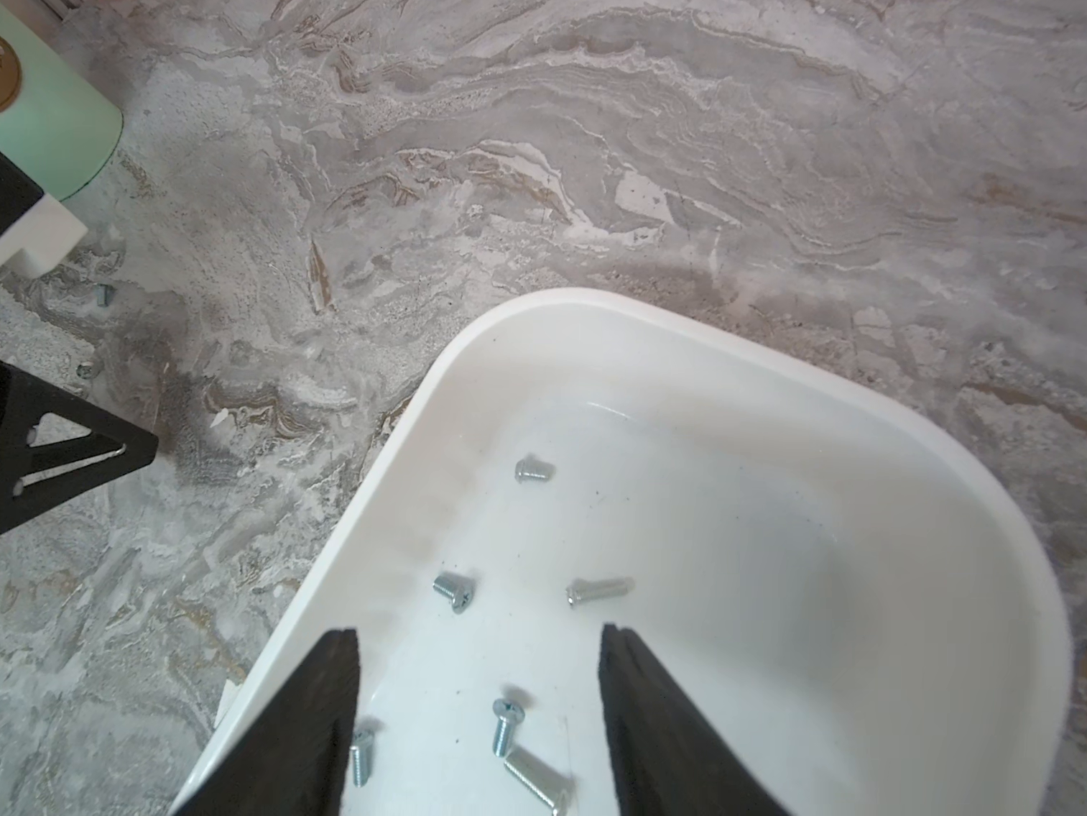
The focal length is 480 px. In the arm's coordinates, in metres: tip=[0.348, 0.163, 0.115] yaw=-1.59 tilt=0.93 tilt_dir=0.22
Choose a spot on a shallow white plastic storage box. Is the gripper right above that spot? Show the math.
Shallow white plastic storage box: at (566, 299)
Spot straight below the gripper: (568, 634)
Error right in the picture ≈ 0.016 m
Error up in the picture ≈ 0.097 m
Picture right, in the arm's axes = (cos(yaw), sin(yaw)) = (cos(-1.59), sin(-1.59)) = (-0.019, -1.000)
Picture up, in the arm's axes = (-sin(yaw), cos(yaw)) = (1.000, -0.019)
Move = error right × picture right + error up × picture up = 0.016 × (-0.019, -1.000) + 0.097 × (1.000, -0.019) = (0.097, -0.018) m
Target = tip + move = (0.348, 0.163) + (0.097, -0.018) = (0.445, 0.145) m
Length of the move = √(0.097² + (-0.018)²) = 0.099 m
Lined up (within 0.02 m)? 0.099 ≥ 0.02, so no
